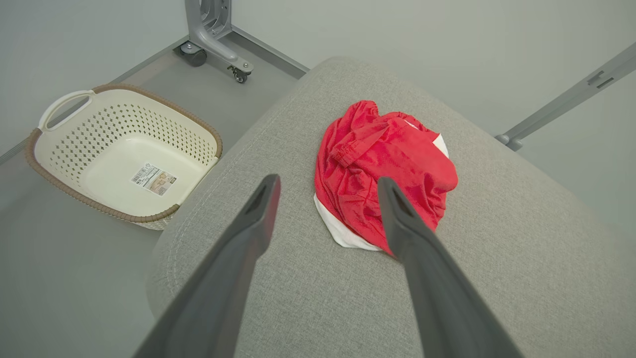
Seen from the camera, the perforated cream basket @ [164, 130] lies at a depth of 57.5 cm.
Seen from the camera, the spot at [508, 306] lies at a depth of 27.8 cm.
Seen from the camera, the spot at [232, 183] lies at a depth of 27.7 cm.
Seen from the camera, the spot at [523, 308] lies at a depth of 28.2 cm.
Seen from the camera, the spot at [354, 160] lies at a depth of 25.9 cm.
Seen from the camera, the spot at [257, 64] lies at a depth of 83.9 cm.
